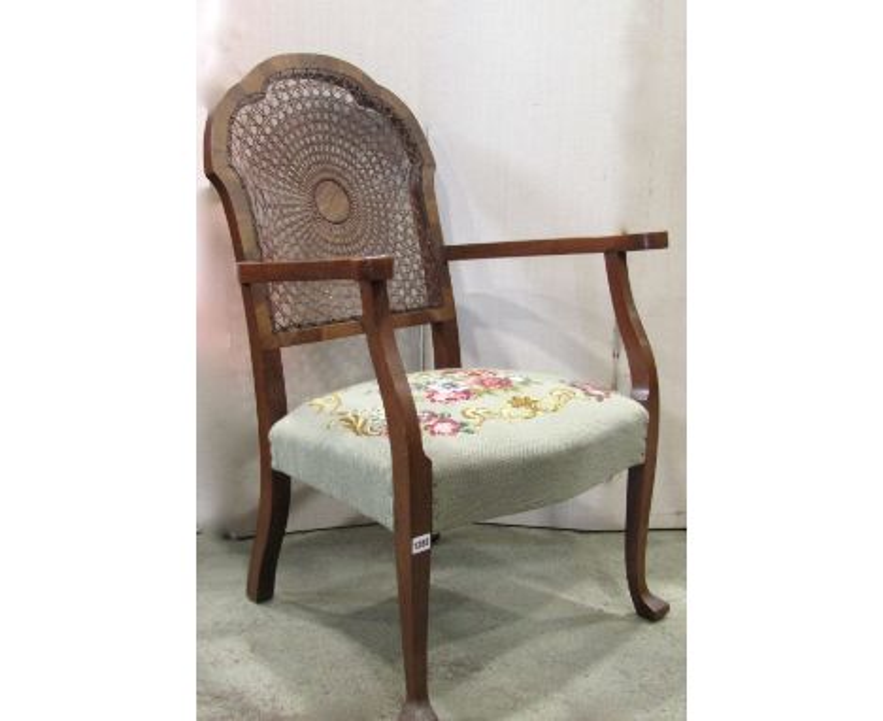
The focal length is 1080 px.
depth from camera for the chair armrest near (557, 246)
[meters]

Approximately 1.859 m.

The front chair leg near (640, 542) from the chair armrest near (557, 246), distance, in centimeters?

Approximately 52.3 cm.

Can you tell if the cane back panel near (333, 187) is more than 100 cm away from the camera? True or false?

True.

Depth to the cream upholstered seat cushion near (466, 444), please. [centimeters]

Approximately 152.2 cm.

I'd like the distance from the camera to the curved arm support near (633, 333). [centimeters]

Approximately 179.6 cm.

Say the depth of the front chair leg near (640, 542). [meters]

Approximately 1.813 m.

